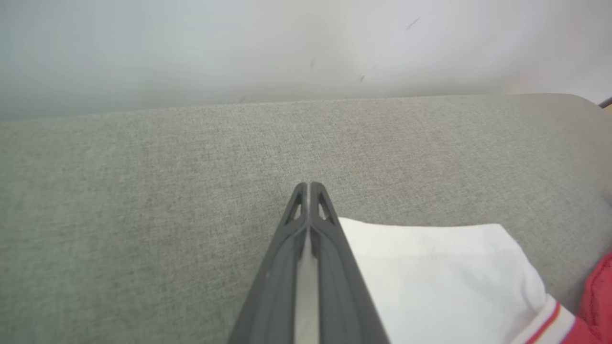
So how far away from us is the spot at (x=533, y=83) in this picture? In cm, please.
Roughly 51 cm from the viewpoint.
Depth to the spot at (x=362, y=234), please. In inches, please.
The camera is 4 in from the spot at (x=362, y=234).
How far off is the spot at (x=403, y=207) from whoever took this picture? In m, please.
Approximately 0.13 m.
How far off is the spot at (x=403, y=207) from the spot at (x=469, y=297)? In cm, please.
That's roughly 5 cm.
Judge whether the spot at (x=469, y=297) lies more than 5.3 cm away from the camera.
yes
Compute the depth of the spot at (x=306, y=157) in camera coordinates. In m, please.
Its depth is about 0.13 m.
